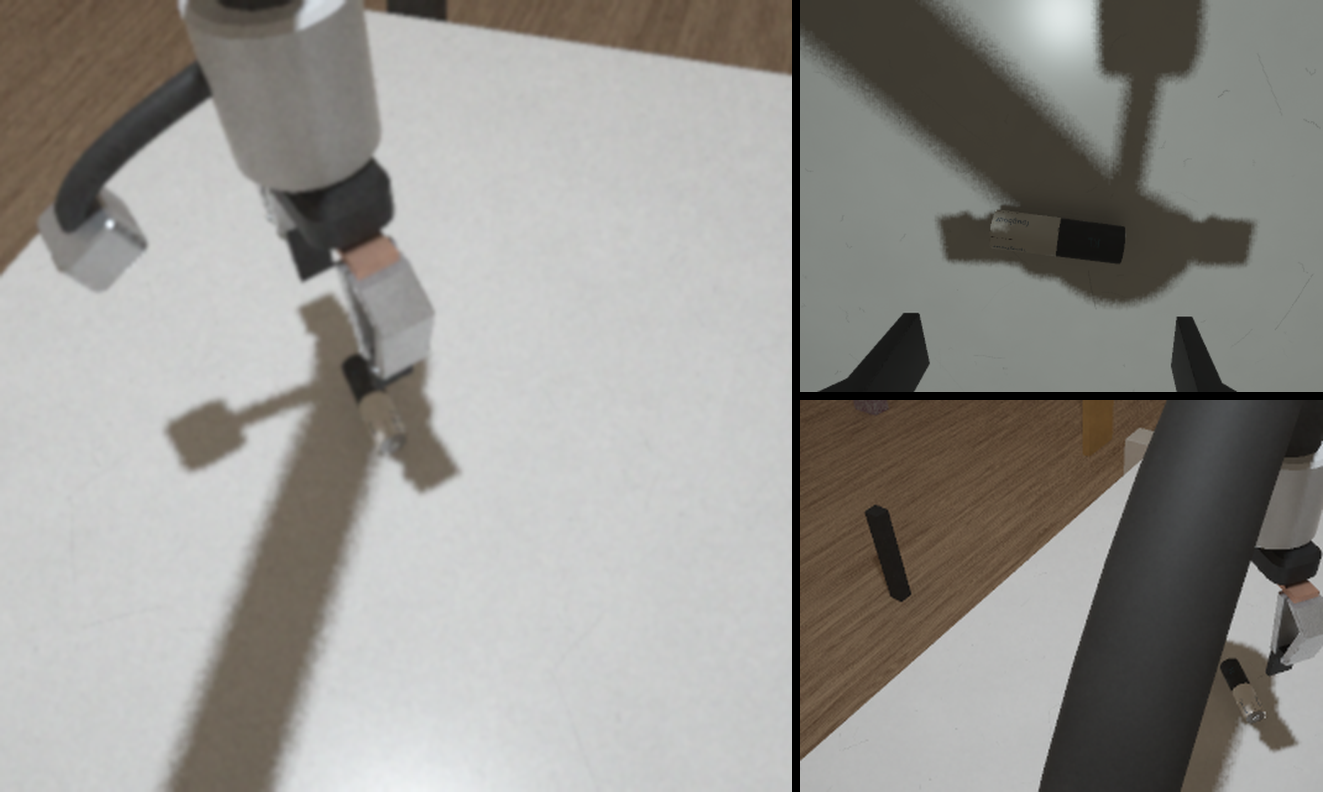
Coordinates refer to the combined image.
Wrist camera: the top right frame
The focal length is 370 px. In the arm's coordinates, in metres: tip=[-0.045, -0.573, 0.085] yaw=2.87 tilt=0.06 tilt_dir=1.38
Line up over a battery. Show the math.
Battery: pixel (1057, 236)
Where the gripper would land: (1065, 240)
Gap right in the image ≈ -0.004 m
Gap up in the image ≈ 0.002 m
Image right, in the arm's axes = (cos(yaw), sin(yaw)) = (cos(2.87), sin(2.87)) = (-0.963, 0.268)
Image up, in the arm's axes = (-sin(yaw), cos(yaw)) = (-0.268, -0.963)
Move = gap right × image right + gap up × image up = -0.004 × (-0.963, 0.268) + 0.002 × (-0.268, -0.963) = (0.003, -0.003) m
New position = tip + move = (-0.045, -0.573) + (0.003, -0.003) = (-0.042, -0.576) m
Length of the move = √(0.003² + (-0.003)²) = 0.004 m
Lined up before moving (within 0.02 m)? 0.004 < 0.02, so yes
